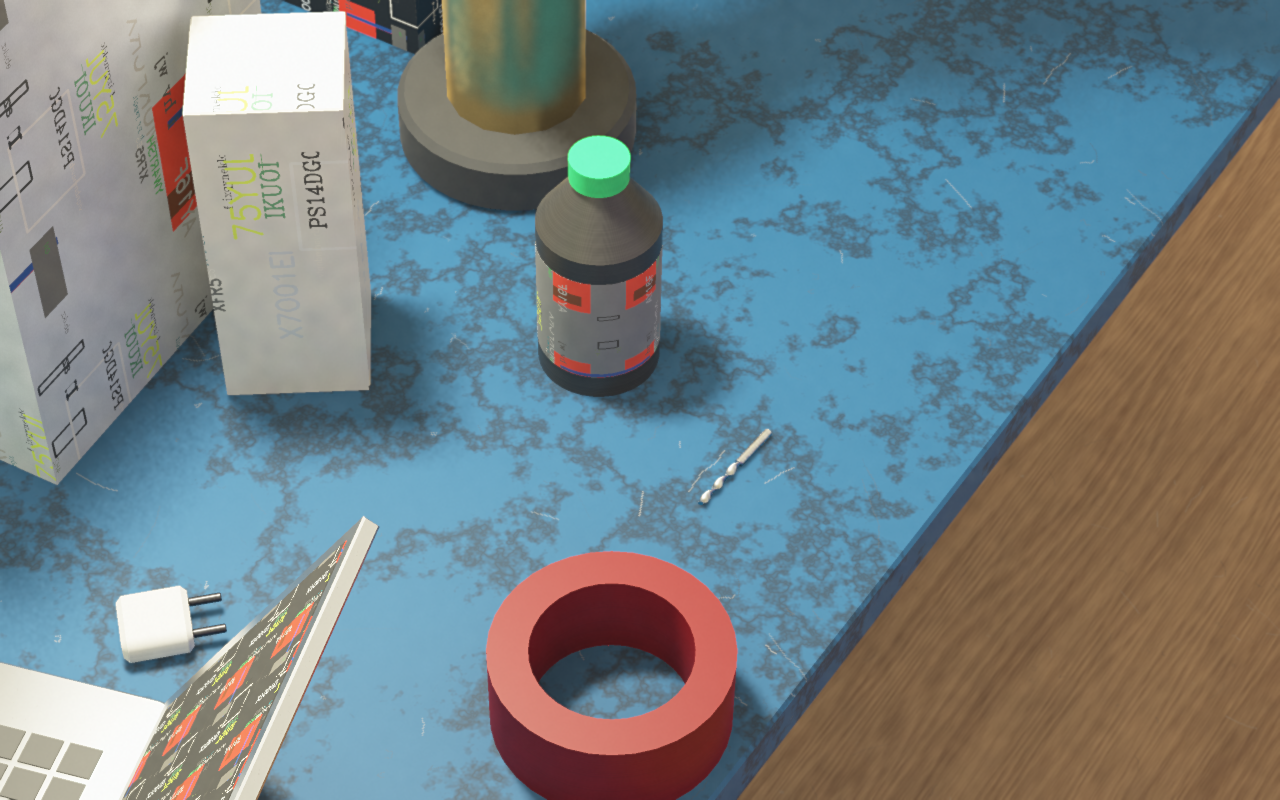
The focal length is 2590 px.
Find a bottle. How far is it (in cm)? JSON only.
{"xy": [598, 274], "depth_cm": 127.2}
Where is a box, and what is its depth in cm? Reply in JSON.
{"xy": [280, 200], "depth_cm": 123.5}
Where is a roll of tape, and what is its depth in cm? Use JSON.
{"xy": [618, 617], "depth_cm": 121.7}
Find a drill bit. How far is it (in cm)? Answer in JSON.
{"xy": [735, 466], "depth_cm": 130.4}
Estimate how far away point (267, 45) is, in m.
1.224
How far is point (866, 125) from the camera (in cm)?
148.0
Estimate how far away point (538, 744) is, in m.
1.146
